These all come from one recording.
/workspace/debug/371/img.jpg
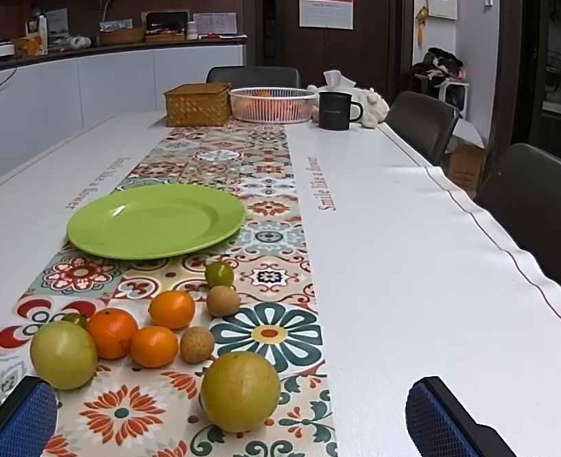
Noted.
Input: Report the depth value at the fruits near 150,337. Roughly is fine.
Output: 29cm
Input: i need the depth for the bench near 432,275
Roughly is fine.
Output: 44cm
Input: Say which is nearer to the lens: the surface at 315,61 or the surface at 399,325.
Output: The surface at 399,325
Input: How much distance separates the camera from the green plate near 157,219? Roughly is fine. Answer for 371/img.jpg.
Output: 53cm
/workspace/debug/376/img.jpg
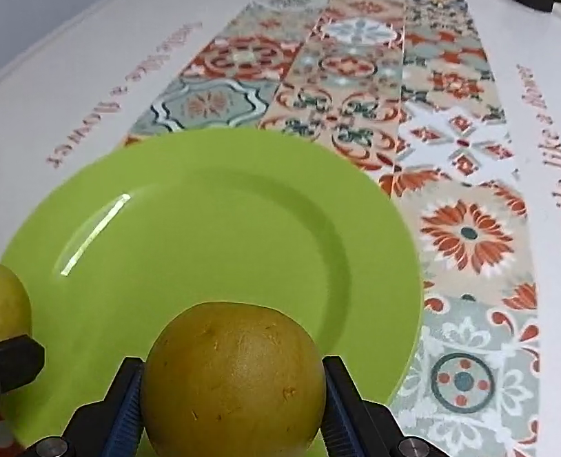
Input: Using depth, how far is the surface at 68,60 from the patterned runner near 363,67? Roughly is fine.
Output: 34cm
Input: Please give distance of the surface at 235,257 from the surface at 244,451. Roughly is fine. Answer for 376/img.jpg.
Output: 14cm
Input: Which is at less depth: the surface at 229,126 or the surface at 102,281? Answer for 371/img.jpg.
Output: The surface at 102,281
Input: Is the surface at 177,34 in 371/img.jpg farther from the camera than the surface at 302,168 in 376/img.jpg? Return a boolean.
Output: True
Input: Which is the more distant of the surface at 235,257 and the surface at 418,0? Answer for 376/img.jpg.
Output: The surface at 418,0
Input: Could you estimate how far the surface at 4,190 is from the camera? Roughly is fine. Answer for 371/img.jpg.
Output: 66cm
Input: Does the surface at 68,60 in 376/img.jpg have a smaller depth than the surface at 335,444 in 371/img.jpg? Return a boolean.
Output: False
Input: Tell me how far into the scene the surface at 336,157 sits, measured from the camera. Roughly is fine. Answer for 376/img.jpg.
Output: 24cm
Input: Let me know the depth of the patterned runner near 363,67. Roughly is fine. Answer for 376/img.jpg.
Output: 37cm
